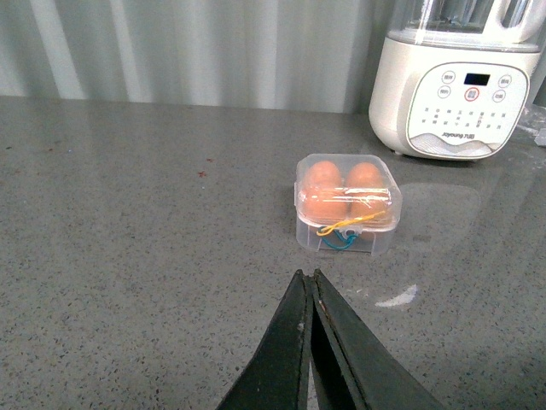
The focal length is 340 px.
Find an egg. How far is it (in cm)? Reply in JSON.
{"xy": [364, 175], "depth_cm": 35.2}
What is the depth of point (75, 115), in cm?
65.7
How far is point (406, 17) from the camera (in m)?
0.533
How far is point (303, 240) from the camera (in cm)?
33.8
